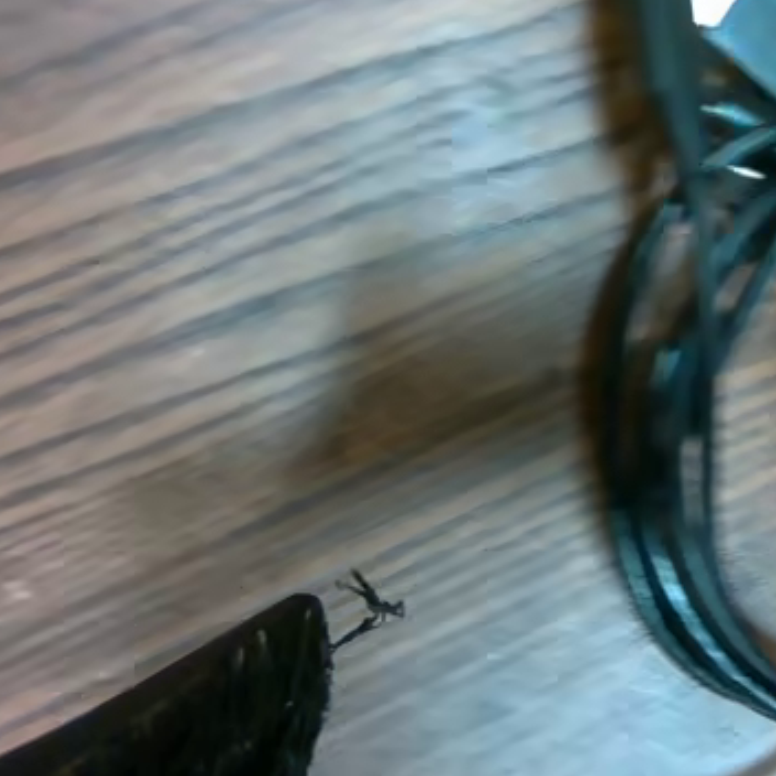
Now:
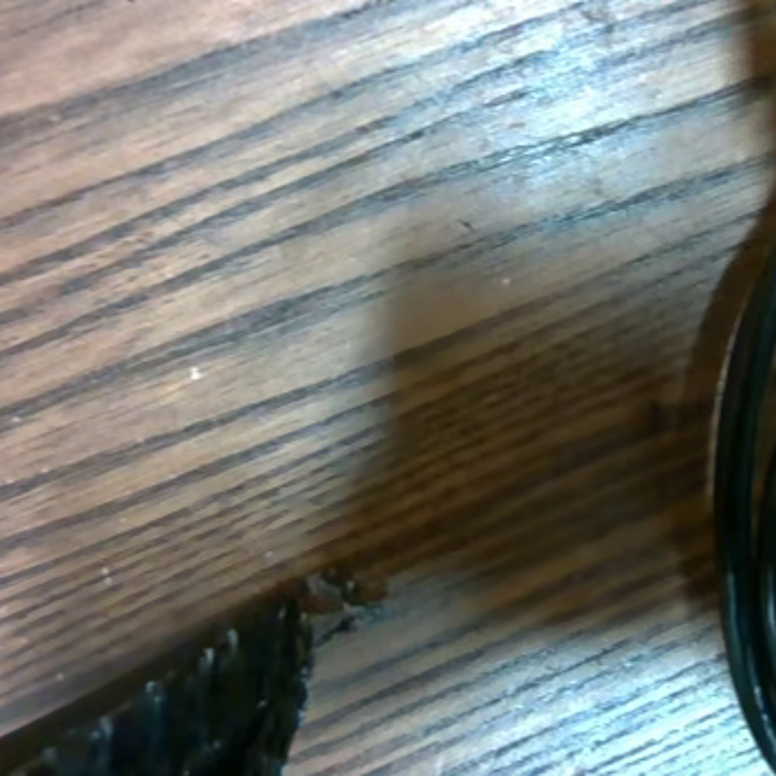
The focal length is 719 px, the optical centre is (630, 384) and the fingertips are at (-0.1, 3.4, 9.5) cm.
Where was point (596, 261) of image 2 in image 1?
[505, 263]
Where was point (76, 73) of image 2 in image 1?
[107, 126]
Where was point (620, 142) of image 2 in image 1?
[521, 175]
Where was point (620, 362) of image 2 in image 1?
[525, 337]
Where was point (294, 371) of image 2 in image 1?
[273, 348]
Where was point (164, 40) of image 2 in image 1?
[176, 102]
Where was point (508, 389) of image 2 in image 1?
[438, 359]
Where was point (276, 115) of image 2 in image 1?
[262, 156]
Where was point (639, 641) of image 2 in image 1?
[546, 550]
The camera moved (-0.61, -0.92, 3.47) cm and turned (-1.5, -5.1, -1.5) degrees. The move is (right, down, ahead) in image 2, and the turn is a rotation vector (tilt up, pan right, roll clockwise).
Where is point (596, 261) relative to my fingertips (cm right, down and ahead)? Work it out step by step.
Match in image 1: (505, 263)
Lens distortion: small
Without the rotation = (505, 263) rotated by (1.5, 5.1, 1.5) degrees = (573, 243)
Disparity in x = 573 − 596 = -23 px
Pixels from centre = 573 − 630 = -57 px
Depth = (focal length × move right − pixels from centre × move ahead) / disparity = (719 × (-0.61) − (-57) × 3.47) / (-23) = (-438.59 − (-197.79)) / (-23) = -240.8 / (-23) = 10.5 cm
Right of the camera = (x − centre x) × depth / focal length = (596 − 630) × 10.5 / 719 = -0.5 cm
Down from the camera = (y − centre y) × depth / focal length = (261 − 384) × 10.5 / 719 = -1.8 cm
From the fingertips = (right, down, depth) − fingertips = (-0.5, -1.8, 10.5) − (-0.1, 3.4, 9.5) = (-0.4, -5.2, 1.0) cm
If I closed now, would that point be between the fingertips? no
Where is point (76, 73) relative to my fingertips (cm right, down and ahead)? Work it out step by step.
Match in image 1: (107, 126)
Lens distortion: small
Without the rotation = (107, 126) rotated by (1.5, 5.1, 1.5) degrees = (201, 108)
Disparity in x = 201 − 76 = 125 px
Pixels from centre = 201 − 630 = -429 px
Depth = (focal length × move right − pixels from centre × move ahead) / disparity = (719 × (-0.61) − (-429) × 3.47) / 125 = (-438.59 − (-1488.63)) / 125 = 1050.04 / 125 = 8.4 cm
Right of the camera = (x − centre x) × depth / focal length = (76 − 630) × 8.4 / 719 = -6.5 cm
Down from the camera = (y − centre y) × depth / focal length = (73 − 384) × 8.4 / 719 = -3.6 cm
From the fingertips = (right, down, depth) − fingertips = (-6.5, -3.6, 8.4) − (-0.1, 3.4, 9.5) = (-6.4, -7.0, -1.1) cm
If I closed now, would that point be between the fingertips? no
